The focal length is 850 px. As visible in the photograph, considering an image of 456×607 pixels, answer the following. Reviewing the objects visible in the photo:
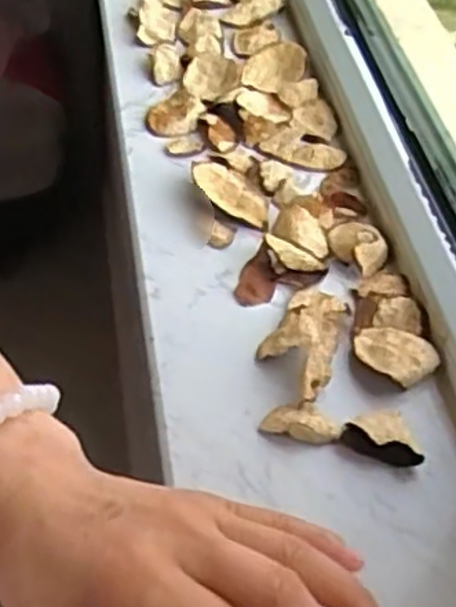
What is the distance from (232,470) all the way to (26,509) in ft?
0.38

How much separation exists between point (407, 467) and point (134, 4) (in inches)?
17.81

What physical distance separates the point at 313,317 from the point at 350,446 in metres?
0.08

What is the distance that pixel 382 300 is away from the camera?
1.588 feet

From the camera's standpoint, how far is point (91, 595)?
0.995 feet

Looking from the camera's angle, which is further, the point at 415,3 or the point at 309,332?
the point at 415,3

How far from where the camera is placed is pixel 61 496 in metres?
0.34

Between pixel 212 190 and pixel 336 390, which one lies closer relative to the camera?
pixel 336 390

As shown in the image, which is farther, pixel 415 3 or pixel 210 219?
pixel 415 3

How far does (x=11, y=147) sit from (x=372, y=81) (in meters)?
0.89

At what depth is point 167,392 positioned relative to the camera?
0.45m

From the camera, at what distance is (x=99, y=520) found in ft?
1.04

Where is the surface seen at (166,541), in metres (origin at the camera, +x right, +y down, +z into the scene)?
(-0.021, 0.082, 0.303)

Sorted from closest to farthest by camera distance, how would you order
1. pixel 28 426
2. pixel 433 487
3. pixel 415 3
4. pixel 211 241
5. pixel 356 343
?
pixel 28 426 → pixel 433 487 → pixel 356 343 → pixel 211 241 → pixel 415 3

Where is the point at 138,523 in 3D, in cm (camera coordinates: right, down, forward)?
(-3.1, 7.7, 31.0)

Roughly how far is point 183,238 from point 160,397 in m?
0.11

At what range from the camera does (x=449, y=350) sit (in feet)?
1.50

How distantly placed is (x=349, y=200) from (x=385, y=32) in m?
0.17

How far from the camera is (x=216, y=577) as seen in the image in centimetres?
30.3

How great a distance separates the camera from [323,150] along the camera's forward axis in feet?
1.88

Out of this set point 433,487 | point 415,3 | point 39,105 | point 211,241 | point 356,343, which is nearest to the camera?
point 433,487

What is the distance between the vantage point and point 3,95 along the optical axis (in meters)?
1.35

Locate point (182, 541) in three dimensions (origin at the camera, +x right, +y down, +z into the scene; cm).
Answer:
(-1.5, 8.3, 30.5)
